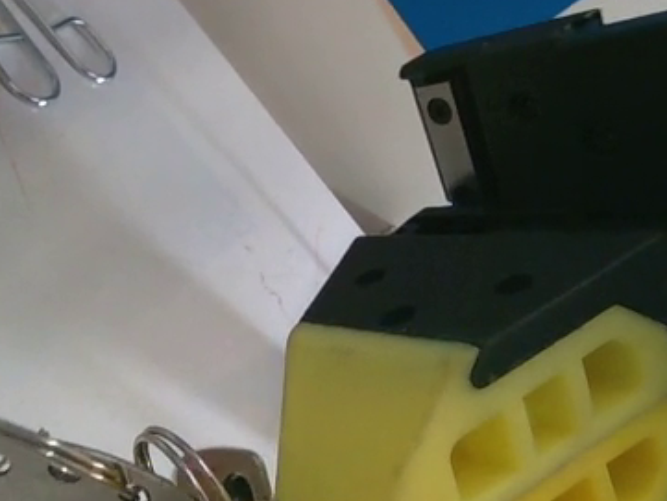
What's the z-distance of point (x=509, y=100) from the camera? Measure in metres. 0.135
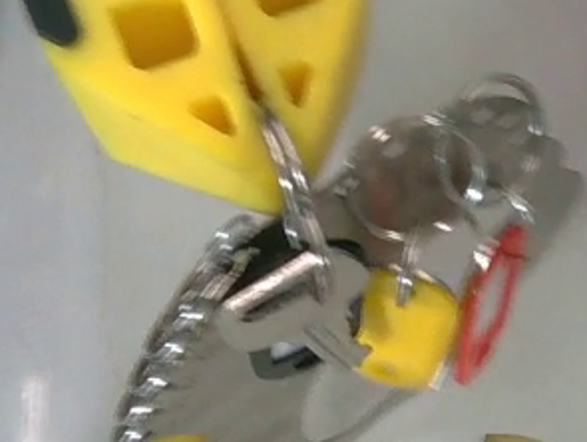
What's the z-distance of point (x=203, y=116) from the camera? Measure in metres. 0.111
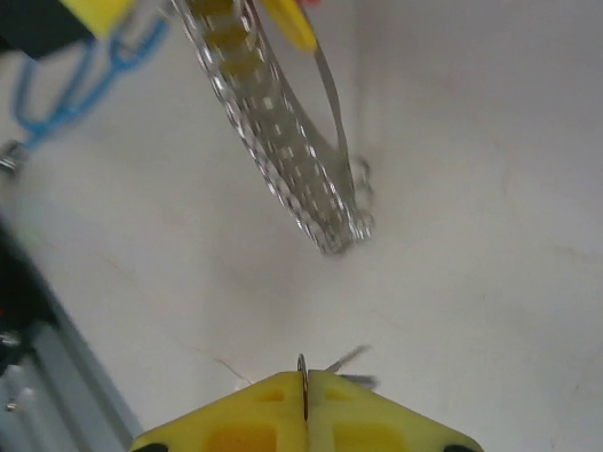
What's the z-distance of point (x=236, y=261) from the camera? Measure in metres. 0.283
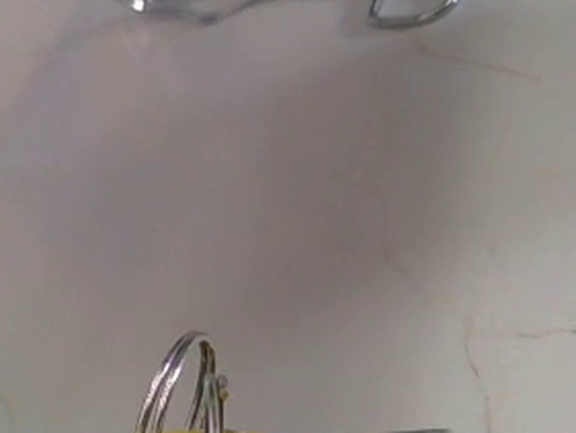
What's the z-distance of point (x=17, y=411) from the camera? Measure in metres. 0.338
